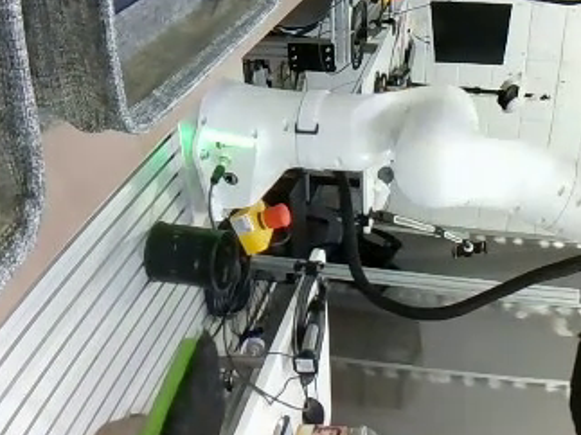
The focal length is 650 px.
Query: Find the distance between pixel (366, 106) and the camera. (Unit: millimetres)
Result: 879 millimetres
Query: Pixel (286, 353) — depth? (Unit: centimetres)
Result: 114.0 centimetres
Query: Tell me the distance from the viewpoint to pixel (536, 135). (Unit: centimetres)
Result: 350.3 centimetres
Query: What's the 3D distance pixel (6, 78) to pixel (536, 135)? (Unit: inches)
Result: 142.8 inches
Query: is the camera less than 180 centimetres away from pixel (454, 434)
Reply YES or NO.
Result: NO
